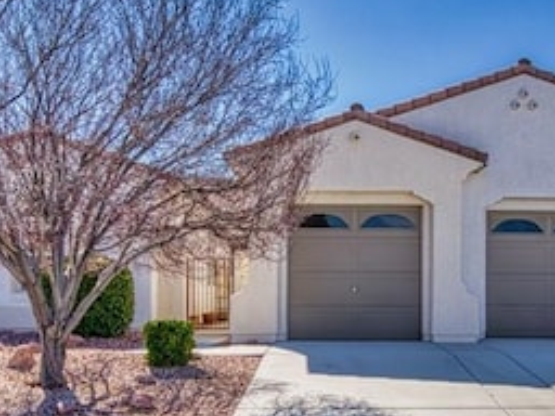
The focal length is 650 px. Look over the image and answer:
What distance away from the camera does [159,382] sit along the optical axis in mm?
8862

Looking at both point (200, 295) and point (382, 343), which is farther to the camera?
point (200, 295)

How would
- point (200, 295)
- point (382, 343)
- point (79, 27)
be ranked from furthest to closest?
point (200, 295), point (382, 343), point (79, 27)

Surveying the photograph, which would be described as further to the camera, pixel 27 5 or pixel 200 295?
pixel 200 295

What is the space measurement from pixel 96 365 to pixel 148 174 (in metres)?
4.15

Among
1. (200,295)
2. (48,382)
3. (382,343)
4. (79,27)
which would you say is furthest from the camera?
(200,295)

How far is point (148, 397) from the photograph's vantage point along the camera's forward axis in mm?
7663

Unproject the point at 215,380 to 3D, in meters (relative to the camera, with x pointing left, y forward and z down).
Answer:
(0.82, 9.03, 2.37)

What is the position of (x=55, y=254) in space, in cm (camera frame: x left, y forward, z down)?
(244, 757, 53)

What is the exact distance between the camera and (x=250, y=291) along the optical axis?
41.0 feet

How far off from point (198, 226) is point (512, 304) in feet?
25.2

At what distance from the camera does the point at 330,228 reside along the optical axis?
12.8 metres

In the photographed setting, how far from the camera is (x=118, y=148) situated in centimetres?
688

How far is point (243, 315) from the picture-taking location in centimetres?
1249

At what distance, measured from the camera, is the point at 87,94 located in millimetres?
6722

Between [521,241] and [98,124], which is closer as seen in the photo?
[98,124]

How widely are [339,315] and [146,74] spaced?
7279 millimetres

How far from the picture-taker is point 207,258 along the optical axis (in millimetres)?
9116

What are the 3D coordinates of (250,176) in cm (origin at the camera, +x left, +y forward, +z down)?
(29, 773, -36)

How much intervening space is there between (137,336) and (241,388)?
540 cm

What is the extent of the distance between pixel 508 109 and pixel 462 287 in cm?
374

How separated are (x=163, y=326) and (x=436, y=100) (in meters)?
7.09

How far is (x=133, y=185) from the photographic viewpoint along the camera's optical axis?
7.19 m
